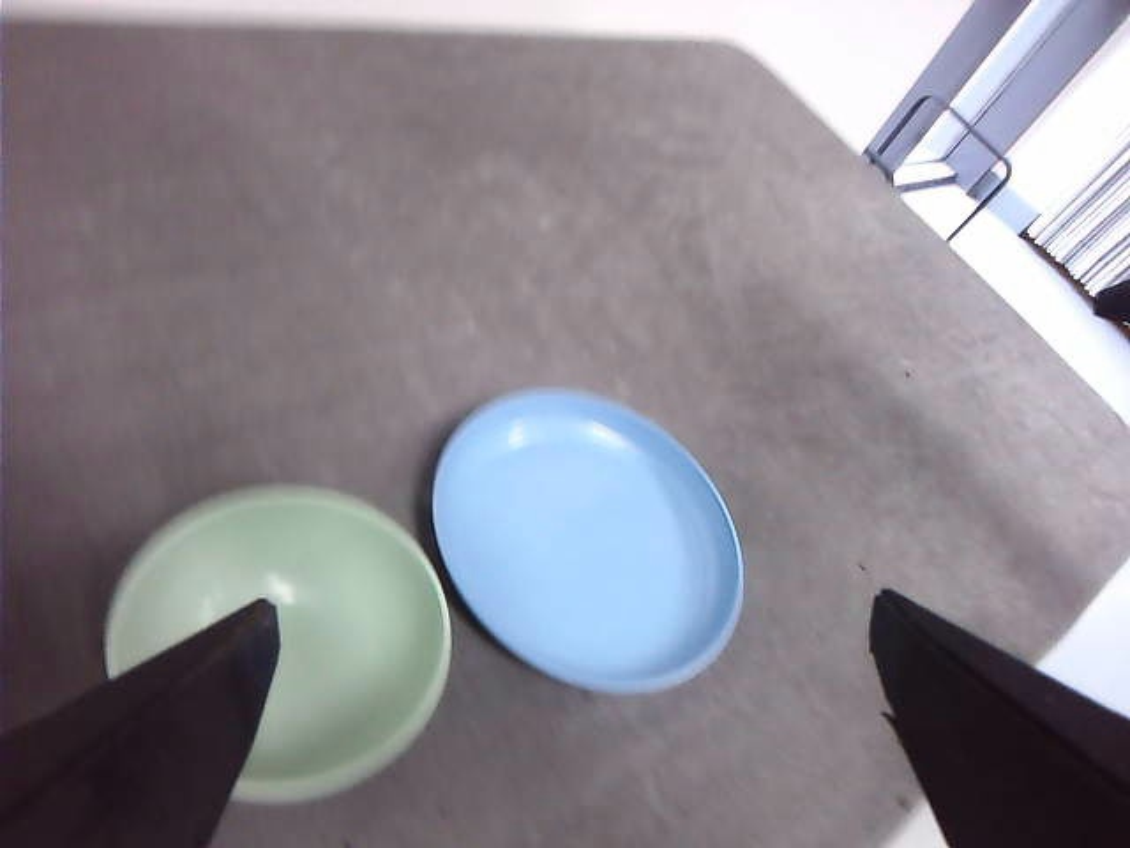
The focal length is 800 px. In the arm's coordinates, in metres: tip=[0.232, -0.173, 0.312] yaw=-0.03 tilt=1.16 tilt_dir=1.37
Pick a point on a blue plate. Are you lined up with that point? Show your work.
Blue plate: at (587, 534)
Where the gripper would land if lowered vertically: below the image
Error right in the image ≈ 0.106 m
Error up in the image ≈ 0.229 m
Image right, in the arm's axes = (cos(yaw), sin(yaw)) = (cos(-0.03), sin(-0.03)) = (1.000, -0.030)
Image up, in the arm's axes = (-sin(yaw), cos(yaw)) = (0.030, 1.000)
Move = error right × image right + error up × image up = 0.106 × (1.000, -0.030) + 0.229 × (0.030, 1.000) = (0.113, 0.226) m
Target = tip + move = (0.232, -0.173) + (0.113, 0.226) = (0.345, 0.053) m
Length of the move = √(0.113² + 0.226²) = 0.253 m
Lined up (within 0.02 m)? 0.253 ≥ 0.02, so no
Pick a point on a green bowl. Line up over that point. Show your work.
Green bowl: at (350, 583)
Where the gripper would land if lowered vertically: below the image
Error right in the image ≈ -0.026 m
Error up in the image ≈ 0.159 m
Image right, in the arm's axes = (cos(yaw), sin(yaw)) = (cos(-0.03), sin(-0.03)) = (1.000, -0.030)
Image up, in the arm's axes = (-sin(yaw), cos(yaw)) = (0.030, 1.000)
Move = error right × image right + error up × image up = -0.026 × (1.000, -0.030) + 0.159 × (0.030, 1.000) = (-0.021, 0.160) m
Target = tip + move = (0.232, -0.173) + (-0.021, 0.160) = (0.211, -0.013) m
Length of the move = √((-0.021)² + 0.160²) = 0.161 m
Lined up to begin with (within 0.02 m)? 0.161 ≥ 0.02, so no
